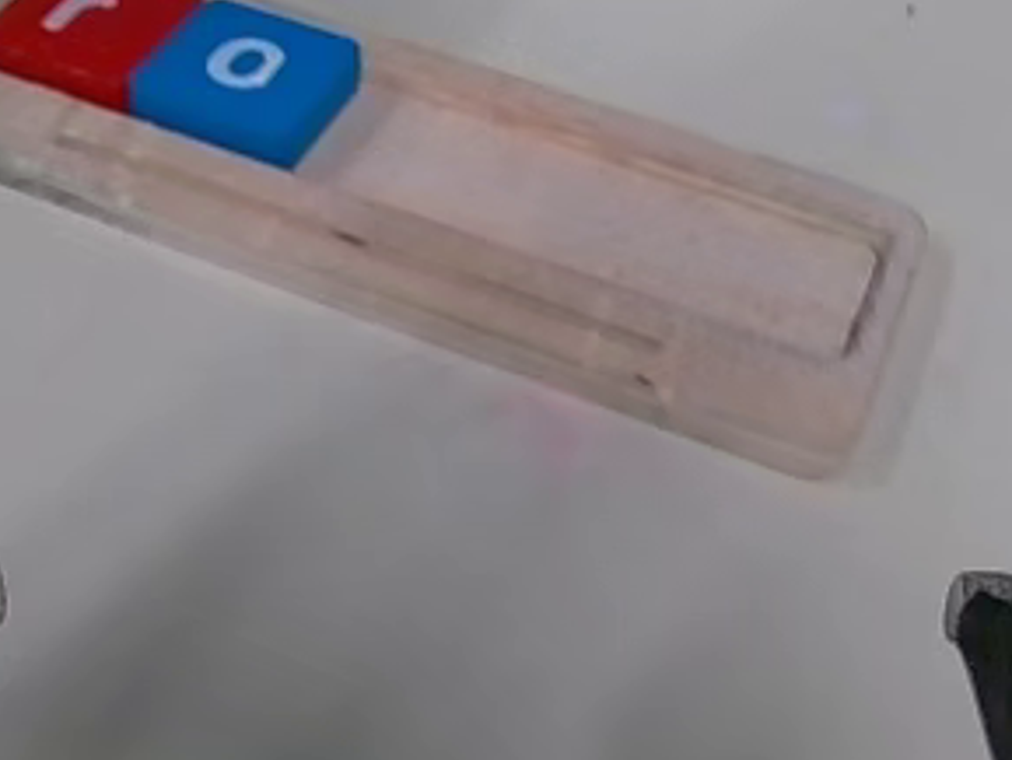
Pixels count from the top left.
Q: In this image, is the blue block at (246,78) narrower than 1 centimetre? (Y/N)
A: N
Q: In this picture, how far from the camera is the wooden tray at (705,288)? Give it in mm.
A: 227
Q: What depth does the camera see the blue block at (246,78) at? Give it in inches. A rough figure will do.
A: 9
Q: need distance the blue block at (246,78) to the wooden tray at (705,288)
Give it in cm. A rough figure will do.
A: 9
